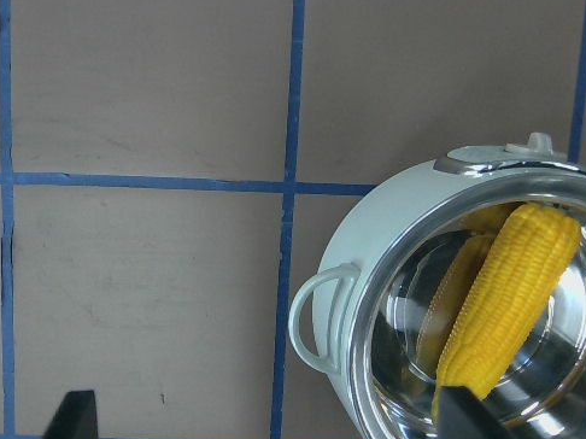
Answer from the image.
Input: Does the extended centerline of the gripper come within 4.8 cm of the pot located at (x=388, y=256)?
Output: Nope
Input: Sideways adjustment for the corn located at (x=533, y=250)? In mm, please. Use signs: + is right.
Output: 208
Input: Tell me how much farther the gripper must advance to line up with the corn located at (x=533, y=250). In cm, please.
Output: 23.0
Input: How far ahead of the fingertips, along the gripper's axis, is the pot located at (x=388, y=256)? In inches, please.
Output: 7.3
